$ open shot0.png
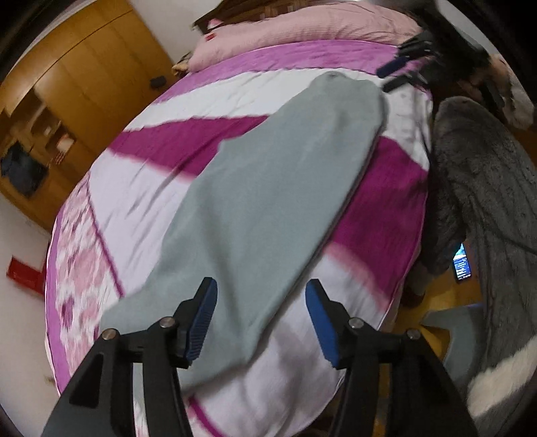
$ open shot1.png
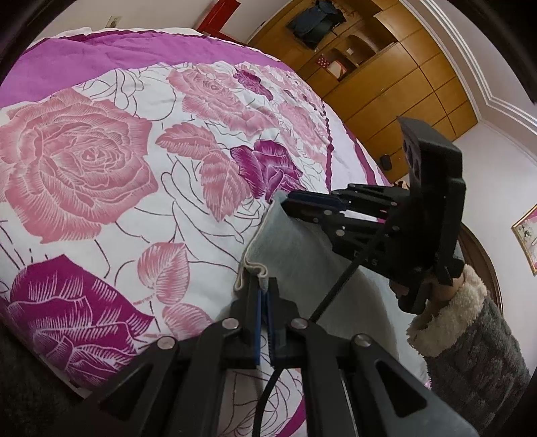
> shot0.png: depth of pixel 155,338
6 centimeters.
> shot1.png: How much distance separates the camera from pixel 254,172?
18 centimeters.
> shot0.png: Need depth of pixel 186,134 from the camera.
43 centimeters.
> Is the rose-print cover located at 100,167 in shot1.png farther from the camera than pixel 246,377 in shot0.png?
No.
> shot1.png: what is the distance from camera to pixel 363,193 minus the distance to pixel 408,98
-152 centimeters.
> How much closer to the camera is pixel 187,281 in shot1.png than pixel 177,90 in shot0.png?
85 centimeters.
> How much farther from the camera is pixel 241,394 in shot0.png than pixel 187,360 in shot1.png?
7 centimeters.
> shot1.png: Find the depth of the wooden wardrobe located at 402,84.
162 centimeters.
